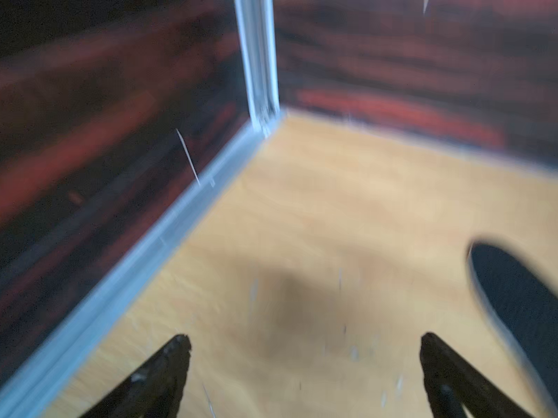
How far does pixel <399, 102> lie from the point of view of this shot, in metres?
The camera is 0.361 m from pixel <399, 102>.
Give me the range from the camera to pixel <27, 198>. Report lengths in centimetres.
It's roughly 21.4 cm from the lens.
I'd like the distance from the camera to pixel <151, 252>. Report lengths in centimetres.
It's roughly 28.5 cm from the lens.
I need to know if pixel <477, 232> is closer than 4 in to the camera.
nope
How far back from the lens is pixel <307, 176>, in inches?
The depth is 12.8 in.
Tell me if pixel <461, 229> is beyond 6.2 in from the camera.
yep
